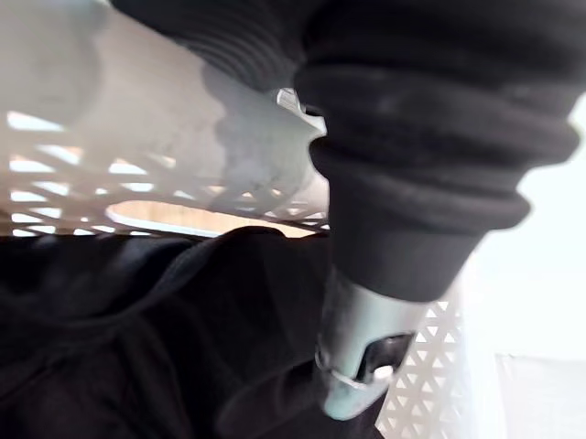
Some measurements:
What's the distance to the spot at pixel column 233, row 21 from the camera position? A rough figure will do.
Roughly 86 millimetres.

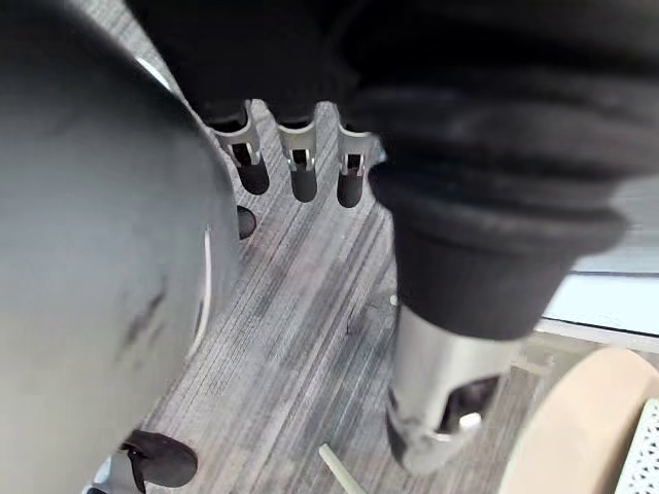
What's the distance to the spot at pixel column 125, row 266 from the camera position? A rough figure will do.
Roughly 63 millimetres.

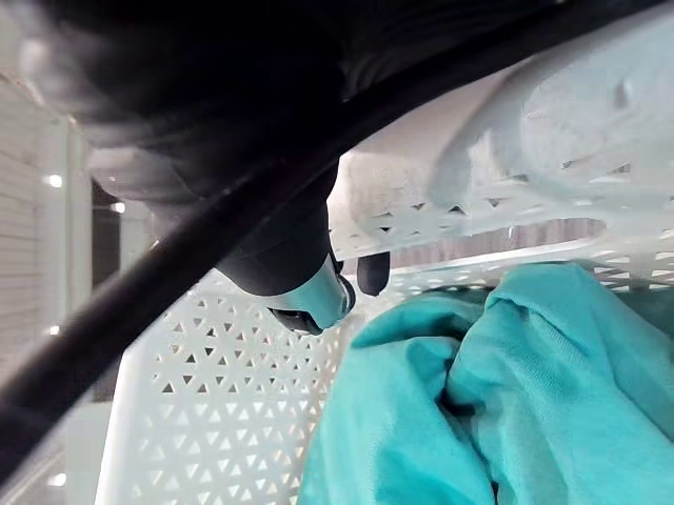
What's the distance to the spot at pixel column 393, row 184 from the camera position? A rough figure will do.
Roughly 81 millimetres.

